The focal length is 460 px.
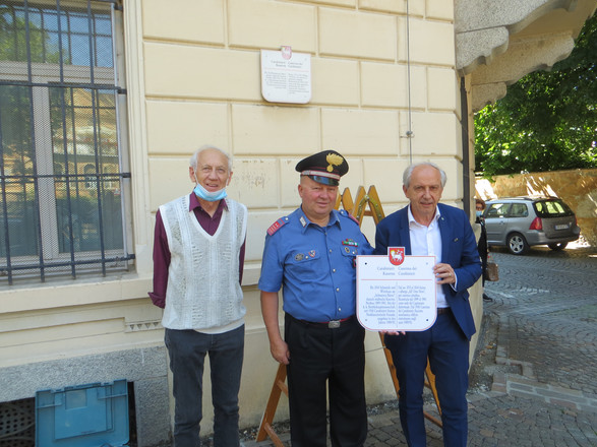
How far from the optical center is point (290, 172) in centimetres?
360

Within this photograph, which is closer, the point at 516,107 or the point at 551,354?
the point at 551,354

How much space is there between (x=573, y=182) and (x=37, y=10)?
15802 mm

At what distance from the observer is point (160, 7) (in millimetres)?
3217

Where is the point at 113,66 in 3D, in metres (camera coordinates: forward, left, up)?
(3.30, 1.33, 1.13)

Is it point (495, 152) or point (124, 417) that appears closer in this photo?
point (124, 417)

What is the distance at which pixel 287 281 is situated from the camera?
258 centimetres

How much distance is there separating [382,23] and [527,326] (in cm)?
442

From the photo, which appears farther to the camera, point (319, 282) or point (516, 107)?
point (516, 107)

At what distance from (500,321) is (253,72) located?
4.95 metres

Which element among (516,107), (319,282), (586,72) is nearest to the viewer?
(319,282)

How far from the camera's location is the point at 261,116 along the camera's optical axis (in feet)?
11.5

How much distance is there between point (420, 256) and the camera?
251 centimetres

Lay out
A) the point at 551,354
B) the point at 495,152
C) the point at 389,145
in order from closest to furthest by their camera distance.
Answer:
the point at 389,145 < the point at 551,354 < the point at 495,152

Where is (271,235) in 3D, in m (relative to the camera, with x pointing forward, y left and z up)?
(2.61, 0.16, -0.07)

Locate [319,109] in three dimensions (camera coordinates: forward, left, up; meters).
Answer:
(3.70, -0.17, 0.93)

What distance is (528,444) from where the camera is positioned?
3.19m

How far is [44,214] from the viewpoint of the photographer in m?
3.17

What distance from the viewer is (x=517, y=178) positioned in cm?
1687

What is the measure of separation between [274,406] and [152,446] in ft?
2.98

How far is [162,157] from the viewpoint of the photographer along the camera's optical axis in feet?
10.7

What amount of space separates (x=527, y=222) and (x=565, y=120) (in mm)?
3198

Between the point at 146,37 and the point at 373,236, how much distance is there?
7.63ft
